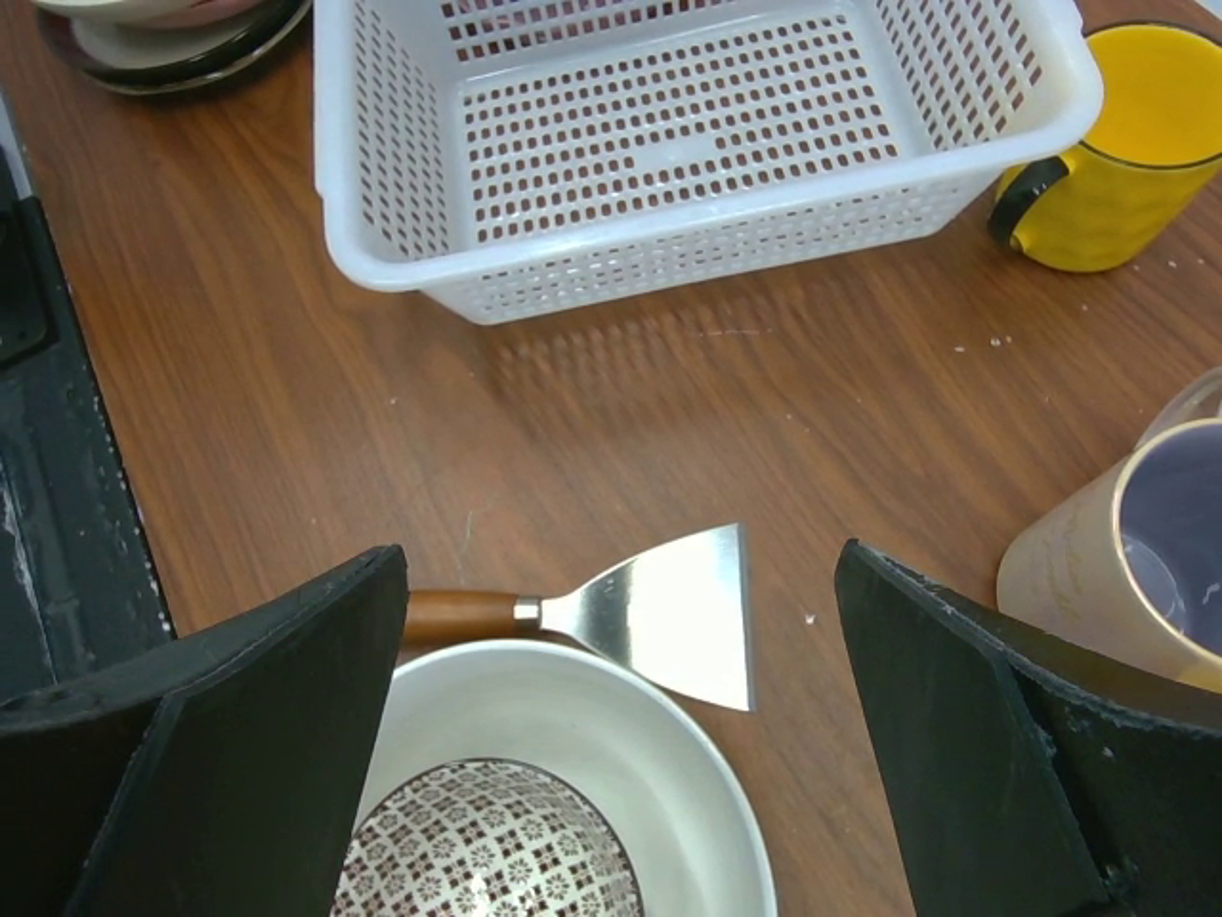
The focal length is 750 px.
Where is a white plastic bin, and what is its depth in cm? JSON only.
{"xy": [531, 157], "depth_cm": 46.6}
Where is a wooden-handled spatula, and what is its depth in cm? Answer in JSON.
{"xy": [663, 612], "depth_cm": 36.1}
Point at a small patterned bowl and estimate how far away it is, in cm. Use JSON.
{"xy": [482, 835], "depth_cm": 27.4}
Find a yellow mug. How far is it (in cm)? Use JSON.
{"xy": [1083, 209], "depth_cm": 35.3}
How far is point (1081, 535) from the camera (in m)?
0.262
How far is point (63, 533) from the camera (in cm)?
41.3
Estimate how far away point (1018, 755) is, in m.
0.081
